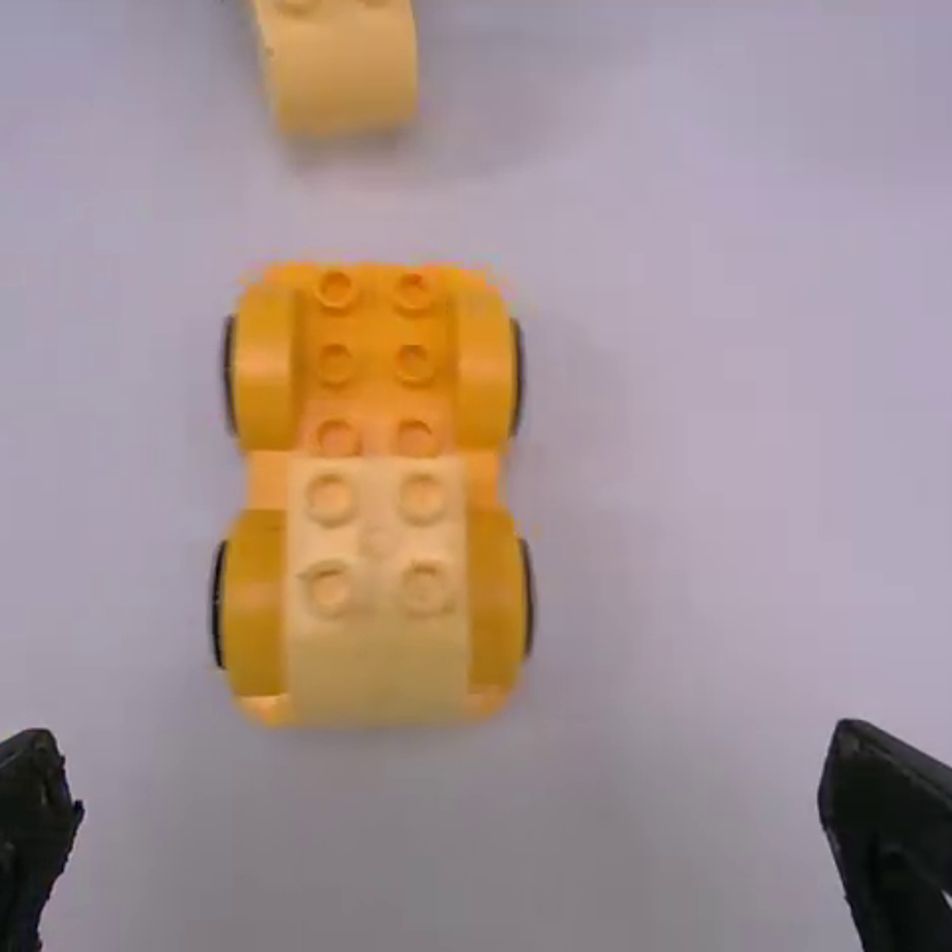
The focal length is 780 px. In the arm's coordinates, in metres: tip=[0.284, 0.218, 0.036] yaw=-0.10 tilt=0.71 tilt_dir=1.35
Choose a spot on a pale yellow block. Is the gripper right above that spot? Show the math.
Pale yellow block: pixel (377, 595)
Spot straight below the gripper: (412, 732)
Gap right in the image: about -0.009 m
Gap up in the image: about 0.025 m
Image right, in the arm's axes = (cos(yaw), sin(yaw)) = (cos(-0.10), sin(-0.10)) = (0.995, -0.100)
Image up, in the arm's axes = (-sin(yaw), cos(yaw)) = (0.100, 0.995)
Move = gap right * image right + gap up * image up = -0.009 * (0.995, -0.100) + 0.025 * (0.100, 0.995) = (-0.006, 0.026) m
New position = tip + move = (0.284, 0.218) + (-0.006, 0.026) = (0.278, 0.244) m
Distance to move = sqrt((-0.006)^2 + 0.026^2) = 0.027 m
Lined up (within 0.02 m)? 0.027 >= 0.02, so no
